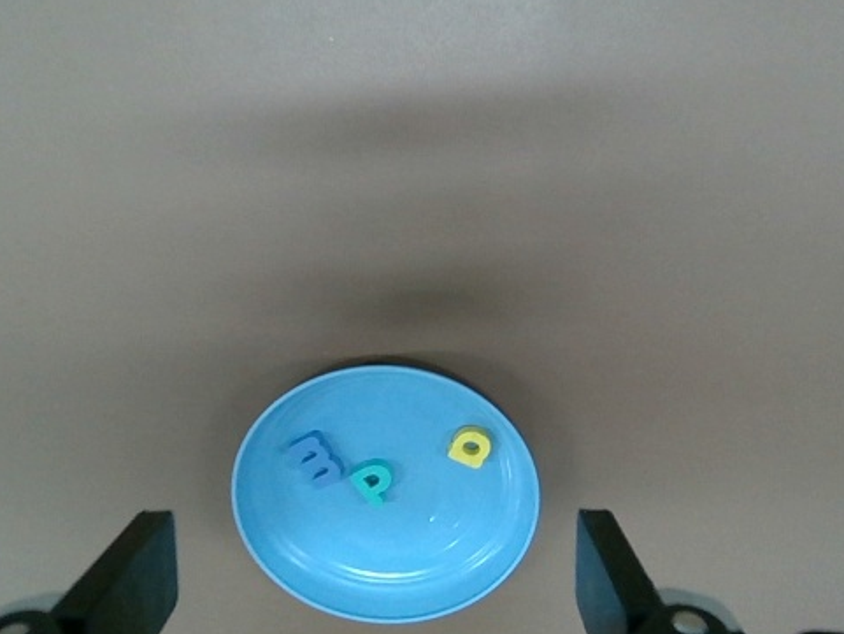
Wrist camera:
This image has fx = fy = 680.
Along the viewing direction, how far away is the blue plate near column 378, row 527? A rough figure will do.
The depth is 46 centimeters.
In the image, to point at the blue plate, up or down for the end effector?
Needs to go down.
In this wrist-cam shot, is the blue plate on the left or the right side of the fingers?
Left, as far as I can tell.
